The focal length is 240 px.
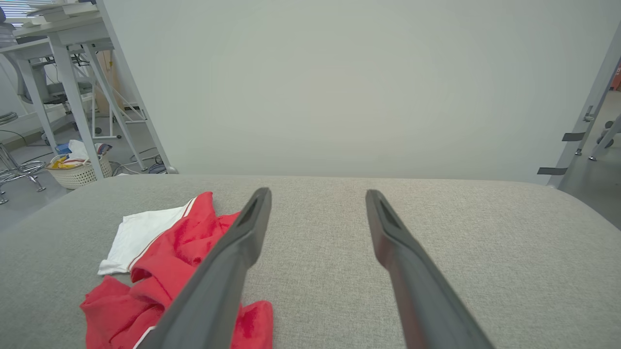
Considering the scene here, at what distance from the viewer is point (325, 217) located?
364 mm

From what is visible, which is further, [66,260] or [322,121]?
[322,121]

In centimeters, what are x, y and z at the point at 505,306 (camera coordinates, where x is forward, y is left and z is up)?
(23.1, -19.8, -13.4)

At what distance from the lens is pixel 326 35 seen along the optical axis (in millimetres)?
535

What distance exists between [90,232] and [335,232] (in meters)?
0.400

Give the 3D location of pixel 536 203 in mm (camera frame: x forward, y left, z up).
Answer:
(372, -367, -48)

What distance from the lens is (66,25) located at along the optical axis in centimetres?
72.9

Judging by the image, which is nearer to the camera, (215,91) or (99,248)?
(99,248)

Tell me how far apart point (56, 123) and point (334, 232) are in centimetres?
289.3

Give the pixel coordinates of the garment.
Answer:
(165,251)

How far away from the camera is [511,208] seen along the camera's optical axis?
360 millimetres

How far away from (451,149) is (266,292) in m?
0.572

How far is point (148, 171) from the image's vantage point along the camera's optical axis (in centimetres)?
142.2

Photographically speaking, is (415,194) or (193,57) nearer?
(415,194)

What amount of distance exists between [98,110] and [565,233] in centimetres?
316.5

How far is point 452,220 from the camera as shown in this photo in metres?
0.343

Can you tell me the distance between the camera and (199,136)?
2.522 feet

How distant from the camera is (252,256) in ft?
0.273
